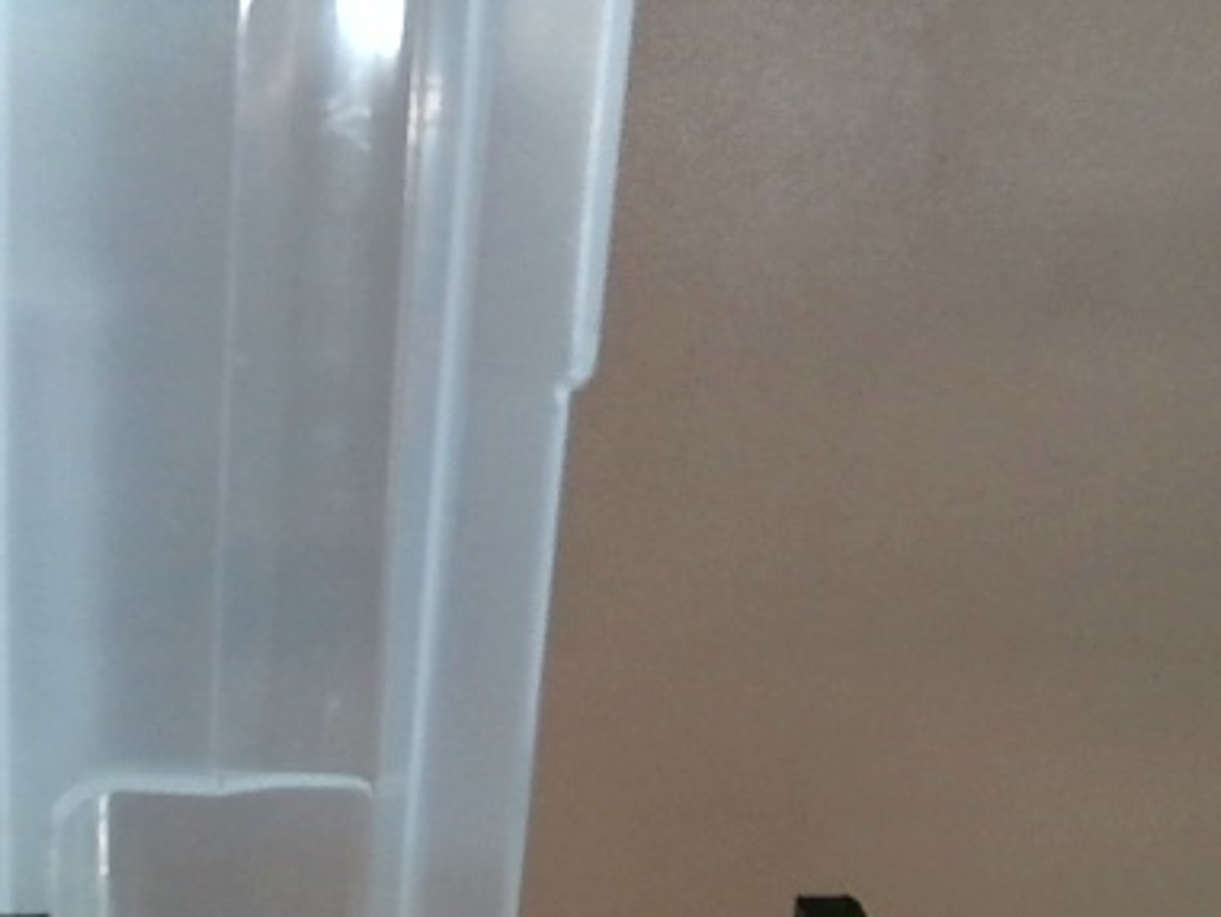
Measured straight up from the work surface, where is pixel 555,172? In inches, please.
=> 0.0
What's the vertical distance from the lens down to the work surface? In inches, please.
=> 12.0
